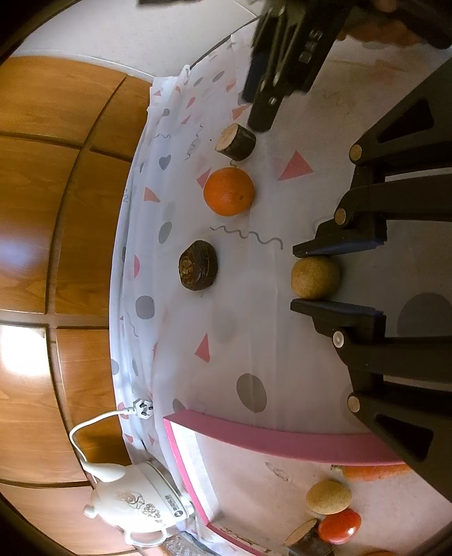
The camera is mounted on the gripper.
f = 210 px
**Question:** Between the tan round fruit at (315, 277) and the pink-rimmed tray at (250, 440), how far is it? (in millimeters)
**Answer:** 106 millimeters

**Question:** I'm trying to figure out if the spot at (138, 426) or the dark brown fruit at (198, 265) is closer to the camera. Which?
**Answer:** the dark brown fruit at (198, 265)

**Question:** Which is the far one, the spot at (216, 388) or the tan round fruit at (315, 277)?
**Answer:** the spot at (216, 388)

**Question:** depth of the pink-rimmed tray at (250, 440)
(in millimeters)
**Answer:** 105 millimeters

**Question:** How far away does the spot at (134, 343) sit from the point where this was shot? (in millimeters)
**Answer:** 306 millimeters

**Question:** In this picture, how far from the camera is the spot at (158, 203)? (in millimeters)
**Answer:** 283 millimeters

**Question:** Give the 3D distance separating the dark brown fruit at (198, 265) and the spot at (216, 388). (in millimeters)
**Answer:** 106 millimeters

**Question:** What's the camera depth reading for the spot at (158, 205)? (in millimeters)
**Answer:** 283 millimeters

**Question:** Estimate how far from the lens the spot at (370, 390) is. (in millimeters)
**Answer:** 62 millimeters

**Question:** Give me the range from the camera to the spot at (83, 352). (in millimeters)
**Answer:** 306 millimeters

